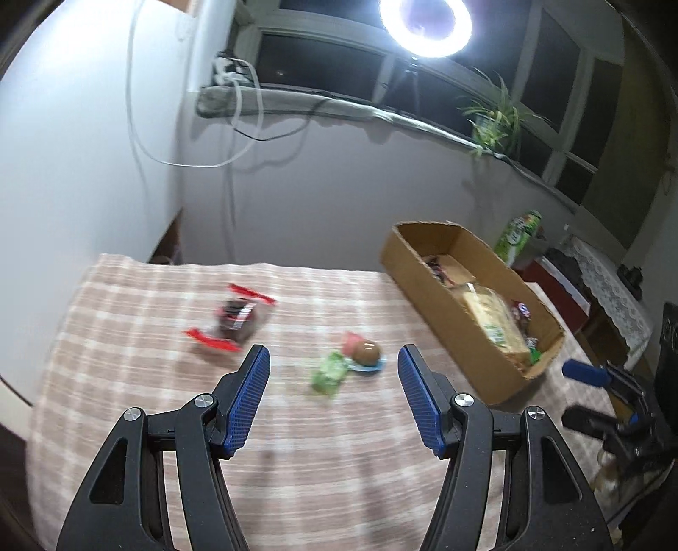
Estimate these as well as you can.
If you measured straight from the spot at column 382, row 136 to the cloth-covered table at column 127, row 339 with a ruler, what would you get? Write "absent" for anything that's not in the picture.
651 mm.

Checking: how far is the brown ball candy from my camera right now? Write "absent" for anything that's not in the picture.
231 mm.

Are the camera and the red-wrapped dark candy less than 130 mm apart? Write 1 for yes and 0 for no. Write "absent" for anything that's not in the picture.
0

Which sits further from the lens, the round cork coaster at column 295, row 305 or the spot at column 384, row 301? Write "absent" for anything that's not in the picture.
absent

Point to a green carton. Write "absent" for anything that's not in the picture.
column 519, row 233

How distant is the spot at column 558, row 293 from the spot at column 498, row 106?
645 mm.

